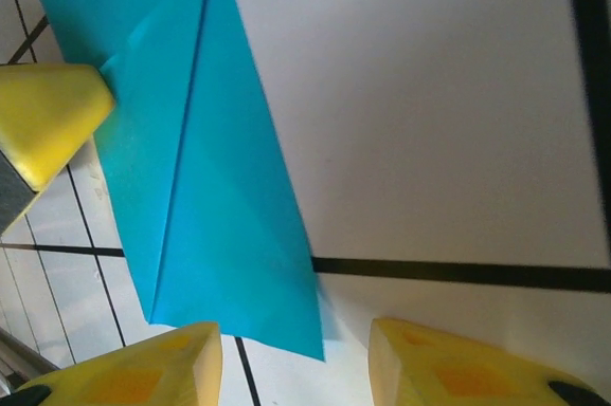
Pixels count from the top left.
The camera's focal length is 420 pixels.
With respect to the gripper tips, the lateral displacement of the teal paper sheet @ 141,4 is 1.7 inches to the left.
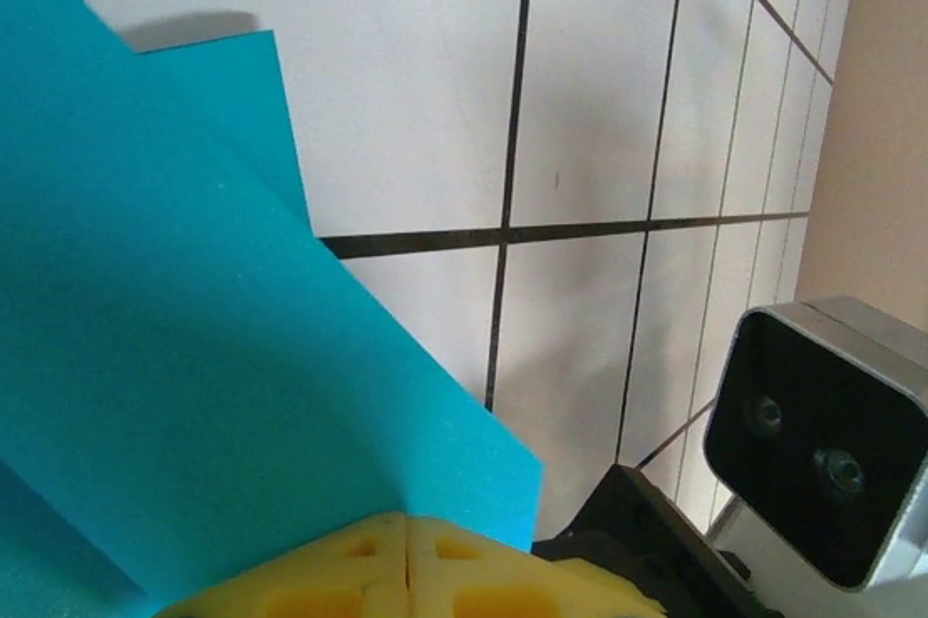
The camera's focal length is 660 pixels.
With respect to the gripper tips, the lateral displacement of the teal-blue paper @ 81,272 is 1.3 inches to the left.
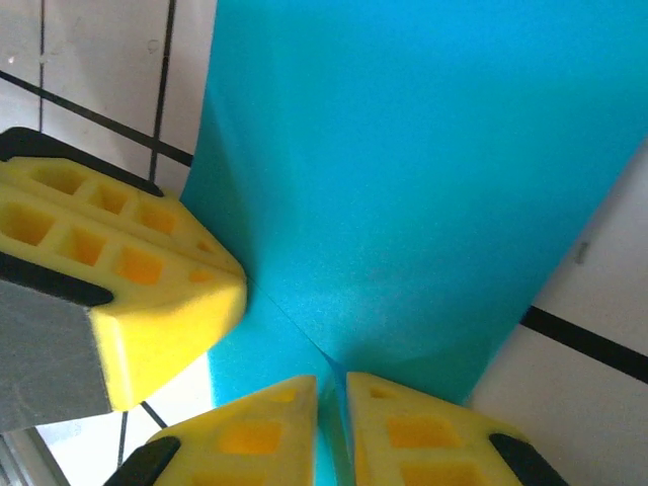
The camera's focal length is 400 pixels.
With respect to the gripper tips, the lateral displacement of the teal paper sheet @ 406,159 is 0.6 inches to the right.
